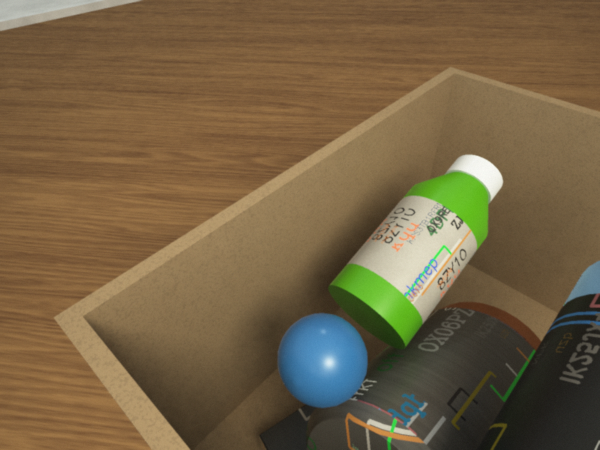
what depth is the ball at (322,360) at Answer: Approximately 16.8 centimeters
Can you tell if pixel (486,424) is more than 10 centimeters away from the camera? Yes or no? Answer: Yes
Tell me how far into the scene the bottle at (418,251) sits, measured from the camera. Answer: Approximately 20.6 centimeters
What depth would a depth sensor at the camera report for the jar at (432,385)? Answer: Approximately 18.6 centimeters
